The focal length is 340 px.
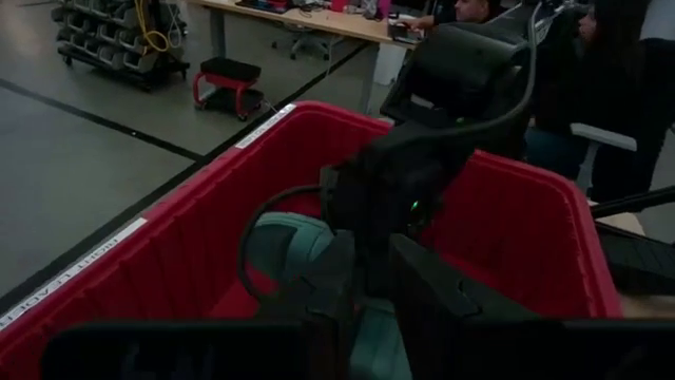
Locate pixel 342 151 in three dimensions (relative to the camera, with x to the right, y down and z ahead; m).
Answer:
(0.004, -0.069, 0.569)

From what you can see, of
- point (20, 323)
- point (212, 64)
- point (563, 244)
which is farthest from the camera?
point (212, 64)

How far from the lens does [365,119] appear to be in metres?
0.535

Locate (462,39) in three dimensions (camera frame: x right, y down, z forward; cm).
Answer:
(8.7, -10.8, 24.0)

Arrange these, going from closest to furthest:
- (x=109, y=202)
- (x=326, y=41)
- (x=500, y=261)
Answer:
(x=500, y=261), (x=109, y=202), (x=326, y=41)

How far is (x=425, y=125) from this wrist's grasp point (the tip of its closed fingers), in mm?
160

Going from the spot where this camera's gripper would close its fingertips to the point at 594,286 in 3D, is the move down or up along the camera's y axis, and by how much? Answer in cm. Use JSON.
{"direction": "down", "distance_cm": 7.2}

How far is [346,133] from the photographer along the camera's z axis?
0.549 metres

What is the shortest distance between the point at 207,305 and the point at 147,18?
2.785m

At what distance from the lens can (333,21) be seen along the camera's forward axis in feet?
7.382

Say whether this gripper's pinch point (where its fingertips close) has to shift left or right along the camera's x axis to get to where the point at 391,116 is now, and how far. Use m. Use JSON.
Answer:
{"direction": "right", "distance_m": 0.030}

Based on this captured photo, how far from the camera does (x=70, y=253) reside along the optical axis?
5.096ft

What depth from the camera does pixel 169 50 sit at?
107.76 inches

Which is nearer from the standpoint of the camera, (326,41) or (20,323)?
(20,323)

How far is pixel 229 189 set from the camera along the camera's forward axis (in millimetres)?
410

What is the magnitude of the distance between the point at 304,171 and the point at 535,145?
4.974 ft

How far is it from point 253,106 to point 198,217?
99.52 inches

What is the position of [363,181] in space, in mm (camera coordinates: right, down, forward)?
(16, -8, 233)

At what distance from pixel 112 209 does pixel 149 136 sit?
724mm

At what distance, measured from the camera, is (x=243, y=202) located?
0.454 meters

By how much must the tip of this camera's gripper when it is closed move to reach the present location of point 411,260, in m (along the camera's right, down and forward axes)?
(0.008, -0.003, -0.026)

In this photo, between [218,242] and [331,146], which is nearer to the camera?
[218,242]

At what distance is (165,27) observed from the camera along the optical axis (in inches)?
104.31

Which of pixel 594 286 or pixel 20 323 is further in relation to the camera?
pixel 594 286

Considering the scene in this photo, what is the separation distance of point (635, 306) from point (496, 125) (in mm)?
590

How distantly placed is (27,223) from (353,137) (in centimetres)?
190.0

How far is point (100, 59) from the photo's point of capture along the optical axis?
2716 mm
